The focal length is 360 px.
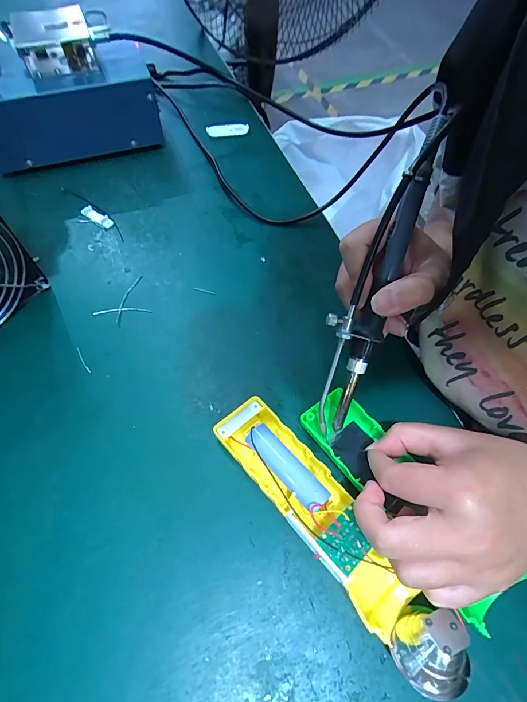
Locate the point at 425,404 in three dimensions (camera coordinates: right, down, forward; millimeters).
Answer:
(134, 45, 289)

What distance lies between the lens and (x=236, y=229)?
0.371 m

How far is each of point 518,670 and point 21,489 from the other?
1.106 ft

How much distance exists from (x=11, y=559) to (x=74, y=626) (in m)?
0.059

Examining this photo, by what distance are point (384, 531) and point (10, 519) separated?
0.237m

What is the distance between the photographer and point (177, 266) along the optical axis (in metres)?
0.344

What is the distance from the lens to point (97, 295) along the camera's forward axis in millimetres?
325

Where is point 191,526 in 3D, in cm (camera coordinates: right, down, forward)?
(-4.9, 12.1, 23.6)

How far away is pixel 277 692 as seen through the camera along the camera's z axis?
193 mm

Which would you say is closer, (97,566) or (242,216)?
(97,566)

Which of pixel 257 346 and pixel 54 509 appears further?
pixel 257 346

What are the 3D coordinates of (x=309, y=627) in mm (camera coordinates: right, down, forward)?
(29, 172, 210)

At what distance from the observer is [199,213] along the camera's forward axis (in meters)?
0.379

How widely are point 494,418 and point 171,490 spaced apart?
23.3 centimetres

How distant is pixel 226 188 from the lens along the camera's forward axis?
1.315 ft

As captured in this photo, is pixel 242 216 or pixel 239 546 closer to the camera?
pixel 239 546

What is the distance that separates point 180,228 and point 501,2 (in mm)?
278

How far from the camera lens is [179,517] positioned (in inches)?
9.41

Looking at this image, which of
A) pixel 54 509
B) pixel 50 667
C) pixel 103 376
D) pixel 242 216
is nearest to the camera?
pixel 50 667

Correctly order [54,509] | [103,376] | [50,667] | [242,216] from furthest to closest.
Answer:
[242,216] > [103,376] > [54,509] > [50,667]

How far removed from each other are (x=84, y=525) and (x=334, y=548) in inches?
6.52

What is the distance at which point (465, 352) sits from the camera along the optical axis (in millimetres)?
264

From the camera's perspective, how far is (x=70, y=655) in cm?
19.7
